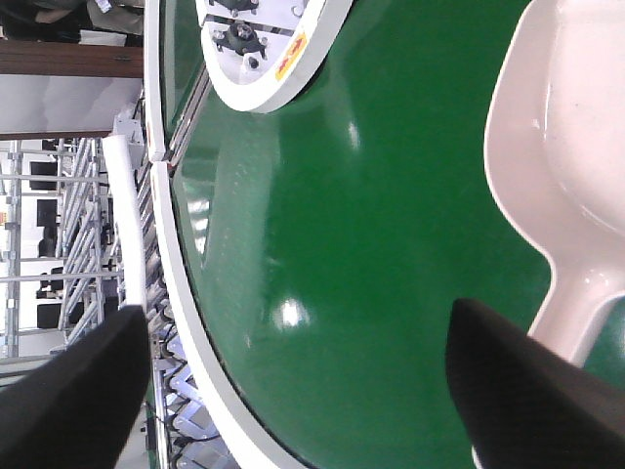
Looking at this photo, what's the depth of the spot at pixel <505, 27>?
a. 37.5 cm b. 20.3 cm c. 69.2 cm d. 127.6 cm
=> a. 37.5 cm
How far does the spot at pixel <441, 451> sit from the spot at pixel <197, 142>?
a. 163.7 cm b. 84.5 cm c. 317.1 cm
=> b. 84.5 cm
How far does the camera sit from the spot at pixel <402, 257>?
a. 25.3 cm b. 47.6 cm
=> b. 47.6 cm
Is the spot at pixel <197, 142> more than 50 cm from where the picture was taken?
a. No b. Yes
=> b. Yes
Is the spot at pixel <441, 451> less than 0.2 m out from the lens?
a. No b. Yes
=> a. No
